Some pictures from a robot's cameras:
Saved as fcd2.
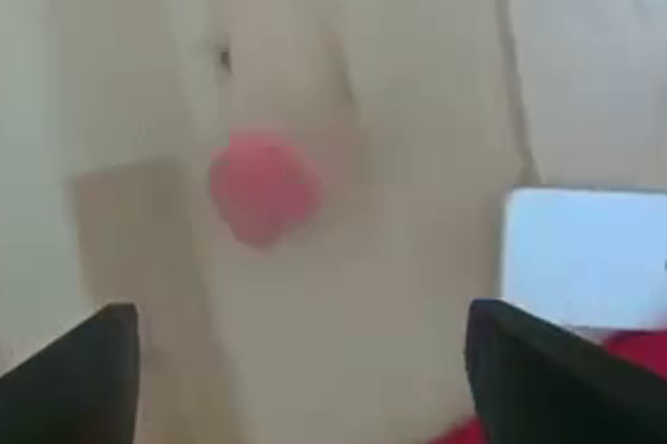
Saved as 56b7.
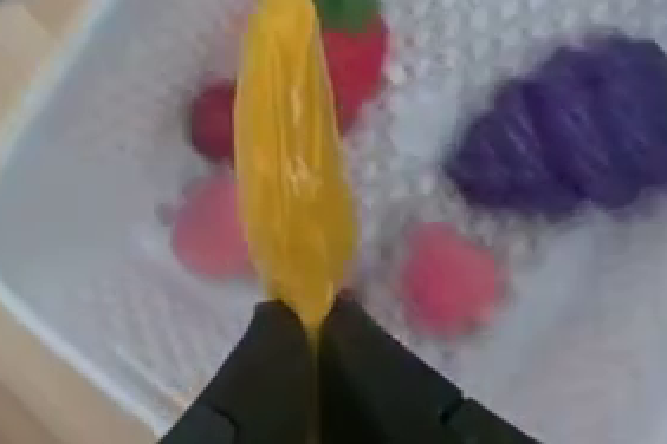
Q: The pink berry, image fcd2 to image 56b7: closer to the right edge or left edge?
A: right edge
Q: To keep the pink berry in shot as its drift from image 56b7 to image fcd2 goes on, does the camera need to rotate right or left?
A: left
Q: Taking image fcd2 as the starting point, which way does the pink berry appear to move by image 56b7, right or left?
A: right
